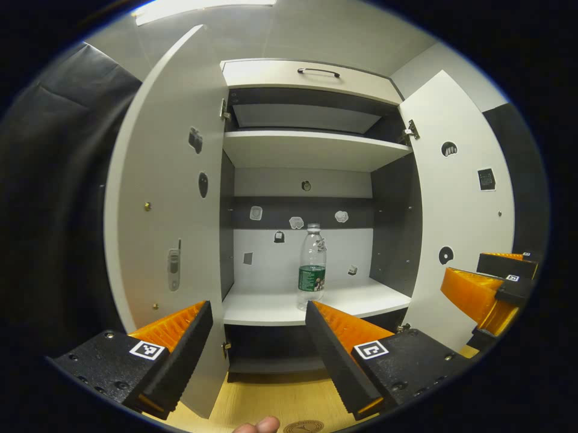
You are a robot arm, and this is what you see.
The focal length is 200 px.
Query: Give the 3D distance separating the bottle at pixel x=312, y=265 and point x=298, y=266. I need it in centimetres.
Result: 23.4
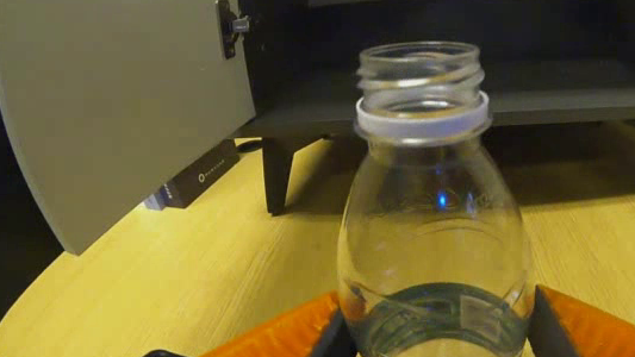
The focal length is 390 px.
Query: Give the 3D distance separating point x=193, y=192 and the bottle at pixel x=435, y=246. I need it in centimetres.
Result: 48.8
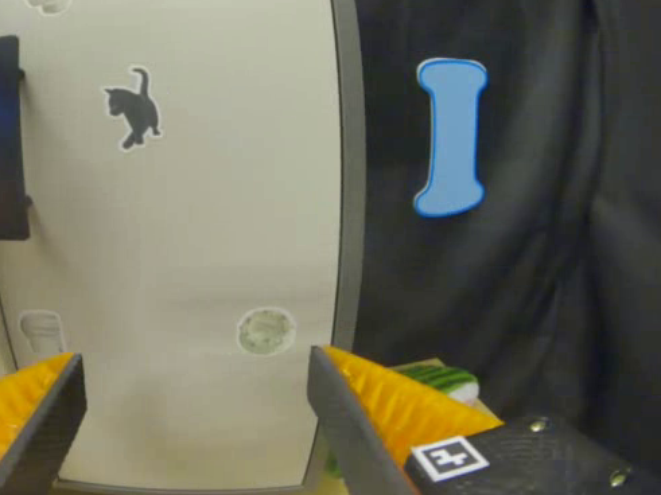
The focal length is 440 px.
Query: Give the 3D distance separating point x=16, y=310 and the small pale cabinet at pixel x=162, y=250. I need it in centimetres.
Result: 13.2
